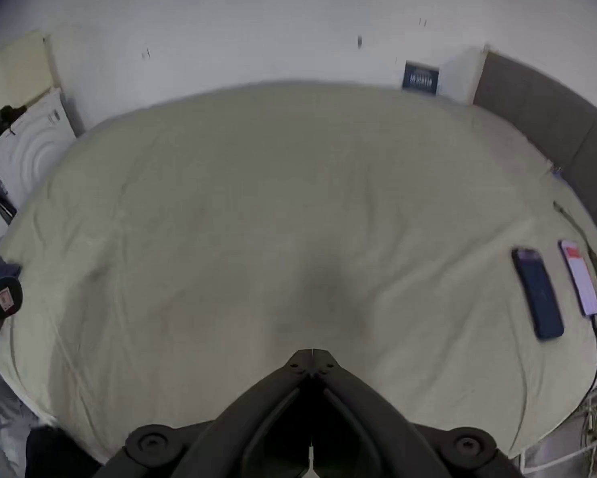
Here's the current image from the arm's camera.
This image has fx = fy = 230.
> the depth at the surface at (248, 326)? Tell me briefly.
In this image, the depth of the surface at (248, 326) is roughly 21.6 centimetres.
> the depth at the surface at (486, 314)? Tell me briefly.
In this image, the depth of the surface at (486, 314) is roughly 20.0 centimetres.
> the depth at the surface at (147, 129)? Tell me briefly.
In this image, the depth of the surface at (147, 129) is roughly 58.5 centimetres.
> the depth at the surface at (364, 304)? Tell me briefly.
In this image, the depth of the surface at (364, 304) is roughly 22.5 centimetres.
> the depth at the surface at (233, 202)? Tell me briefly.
In this image, the depth of the surface at (233, 202) is roughly 32.7 centimetres.
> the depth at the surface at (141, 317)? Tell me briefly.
In this image, the depth of the surface at (141, 317) is roughly 21.9 centimetres.
